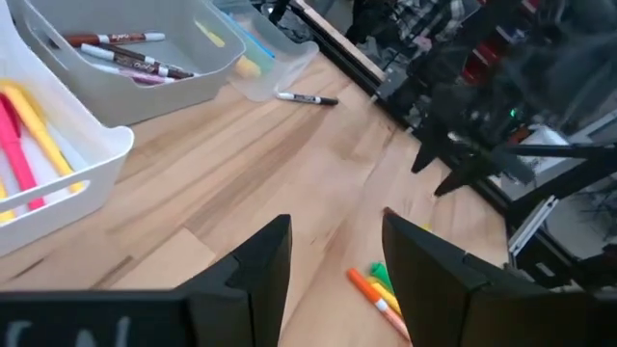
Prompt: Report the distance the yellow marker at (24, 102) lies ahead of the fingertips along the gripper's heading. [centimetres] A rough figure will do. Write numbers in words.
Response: Seventeen centimetres.

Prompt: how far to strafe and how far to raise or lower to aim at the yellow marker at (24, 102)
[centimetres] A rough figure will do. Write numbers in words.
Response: Left: twenty-six centimetres; up: two centimetres.

